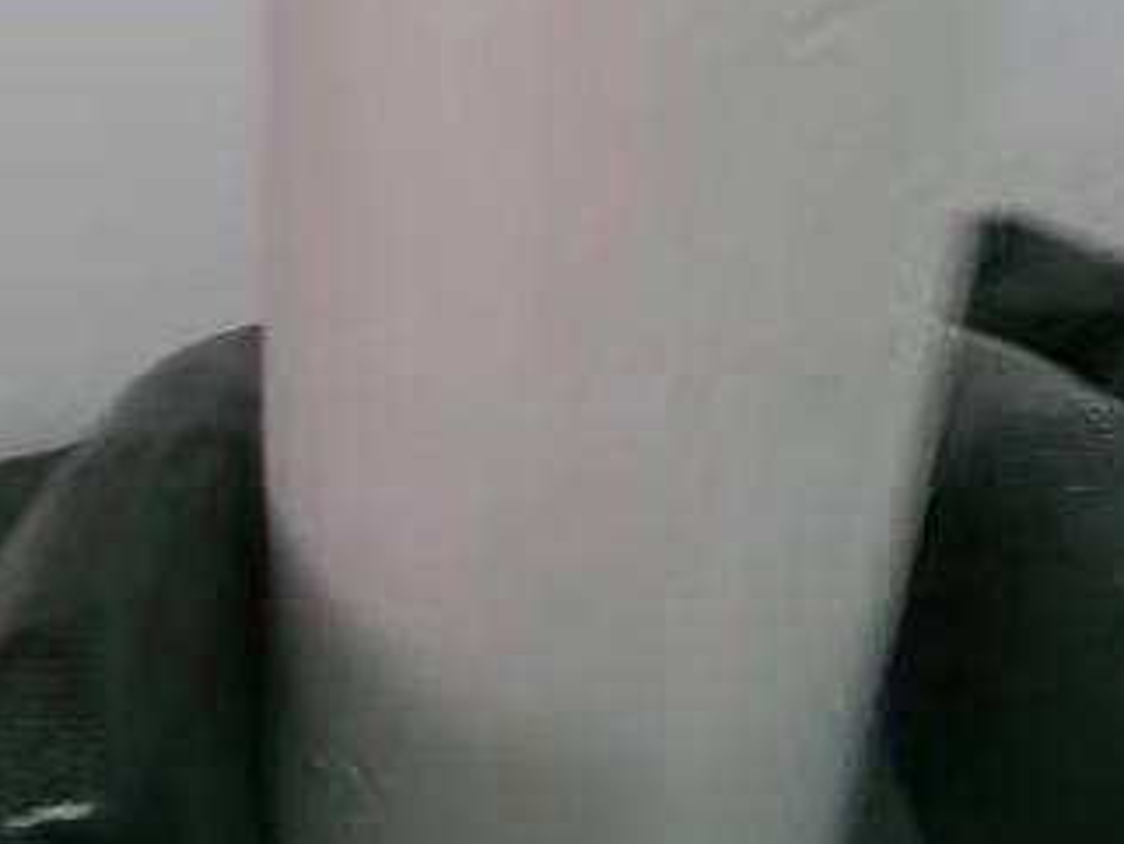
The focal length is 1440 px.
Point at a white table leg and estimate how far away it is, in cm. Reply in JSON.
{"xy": [600, 358], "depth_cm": 6.1}
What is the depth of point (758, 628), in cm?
6.6
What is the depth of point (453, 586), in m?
0.066
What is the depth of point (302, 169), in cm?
6.6
